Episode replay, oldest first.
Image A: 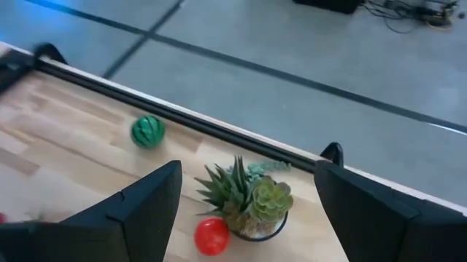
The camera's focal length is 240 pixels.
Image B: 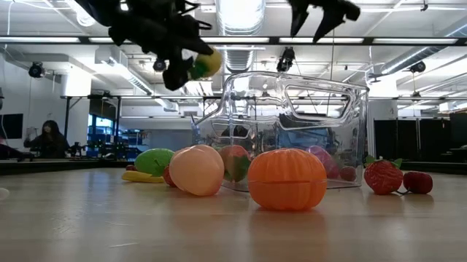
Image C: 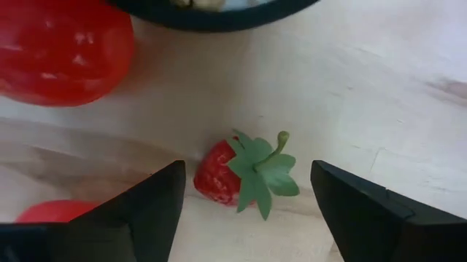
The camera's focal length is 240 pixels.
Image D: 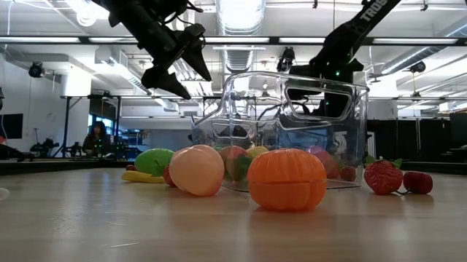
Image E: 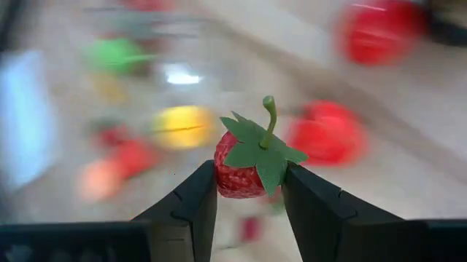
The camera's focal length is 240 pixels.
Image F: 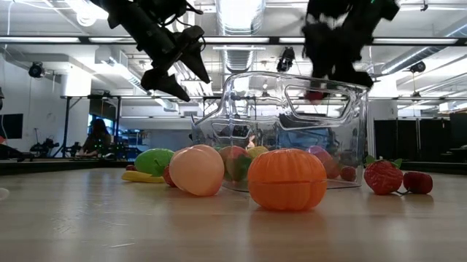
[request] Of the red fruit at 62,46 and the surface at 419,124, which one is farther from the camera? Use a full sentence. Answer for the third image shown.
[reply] Of the surface at 419,124 and the red fruit at 62,46, the one farther from the camera is the surface at 419,124.
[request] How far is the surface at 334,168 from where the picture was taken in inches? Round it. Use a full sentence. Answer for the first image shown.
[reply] The surface at 334,168 has a depth from the camera of 4 inches.
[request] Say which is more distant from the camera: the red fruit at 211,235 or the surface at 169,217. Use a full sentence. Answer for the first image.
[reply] Ranking the red fruit at 211,235 and the surface at 169,217 by depth, the farther comes out as the red fruit at 211,235.
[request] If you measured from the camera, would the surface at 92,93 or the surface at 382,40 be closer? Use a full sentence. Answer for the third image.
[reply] For the surface at 92,93 versus the surface at 382,40, closer to the camera is the surface at 92,93.
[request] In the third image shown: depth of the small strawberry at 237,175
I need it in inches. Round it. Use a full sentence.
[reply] Seen from the camera, the small strawberry at 237,175 lies at a depth of 4 inches.
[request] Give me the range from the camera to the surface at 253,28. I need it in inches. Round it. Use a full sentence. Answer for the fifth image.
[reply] From where the picture was taken, the surface at 253,28 is about 11 inches away.
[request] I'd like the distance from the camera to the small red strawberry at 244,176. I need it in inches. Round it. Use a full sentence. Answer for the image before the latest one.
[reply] The range from the camera to the small red strawberry at 244,176 is 4 inches.
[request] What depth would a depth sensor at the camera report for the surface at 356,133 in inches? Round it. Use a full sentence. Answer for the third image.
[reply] From where the picture was taken, the surface at 356,133 is about 5 inches away.
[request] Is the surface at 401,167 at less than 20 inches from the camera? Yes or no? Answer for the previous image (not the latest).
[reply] Yes.
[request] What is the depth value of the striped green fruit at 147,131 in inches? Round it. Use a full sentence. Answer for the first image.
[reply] The z-distance from the camera to the striped green fruit at 147,131 is 17 inches.
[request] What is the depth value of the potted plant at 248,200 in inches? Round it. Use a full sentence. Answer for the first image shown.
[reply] As far as I can tell, the potted plant at 248,200 is 13 inches from the camera.
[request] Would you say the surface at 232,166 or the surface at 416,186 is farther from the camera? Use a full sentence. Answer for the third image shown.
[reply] From the camera's viewpoint, the farther of the surface at 232,166 and the surface at 416,186 is the surface at 416,186.
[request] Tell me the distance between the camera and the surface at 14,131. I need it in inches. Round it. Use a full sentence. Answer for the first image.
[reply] Along the camera's viewing axis, the surface at 14,131 is 18 inches out.
